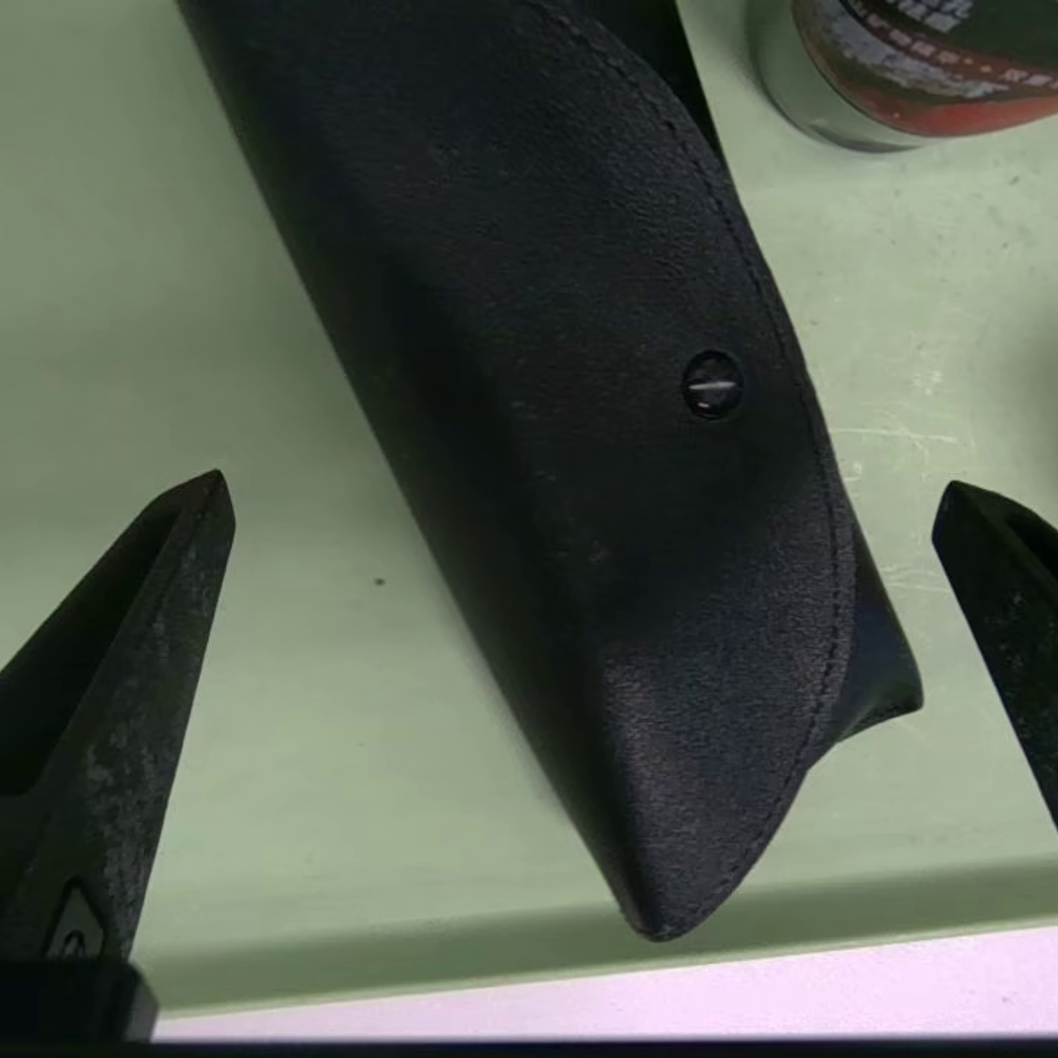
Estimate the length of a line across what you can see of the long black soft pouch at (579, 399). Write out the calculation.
Physical size ≈ 6.6 cm
Opposite edges: (397, 482), (784, 307)
Apparent size = √((784 − 397)² + (482 − 307)²) = 425 px
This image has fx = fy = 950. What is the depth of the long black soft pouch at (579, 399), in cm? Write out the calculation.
Depth = focal length × physical size ÷ apparent size = 950 × 6.6 ÷ 425 = 14.8 cm
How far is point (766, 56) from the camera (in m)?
0.159
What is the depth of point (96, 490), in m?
0.177
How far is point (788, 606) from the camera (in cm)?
15.4
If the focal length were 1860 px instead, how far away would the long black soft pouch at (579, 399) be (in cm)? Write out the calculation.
Depth = focal length × physical size ÷ apparent size = 1860 × 6.6 ÷ 425 = 28.9 cm
